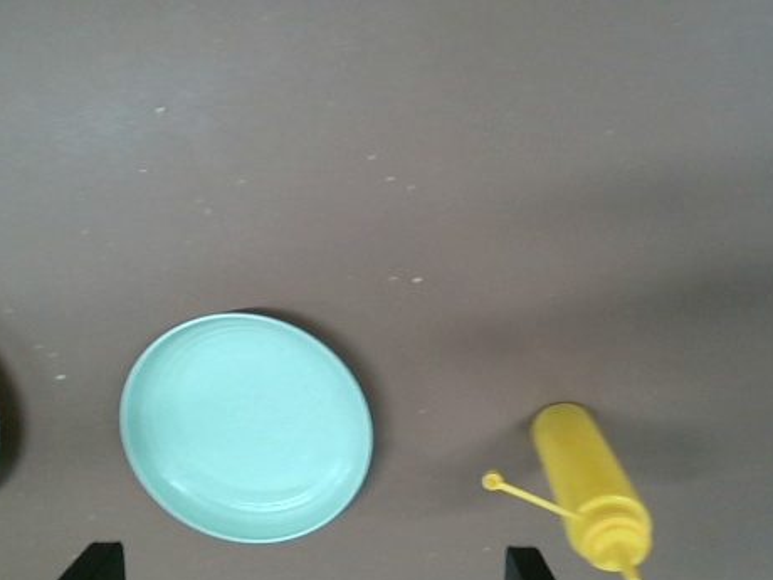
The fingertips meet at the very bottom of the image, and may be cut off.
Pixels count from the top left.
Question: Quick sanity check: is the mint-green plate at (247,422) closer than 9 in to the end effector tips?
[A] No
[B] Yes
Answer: A

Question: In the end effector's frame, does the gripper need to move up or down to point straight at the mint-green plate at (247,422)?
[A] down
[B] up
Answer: A

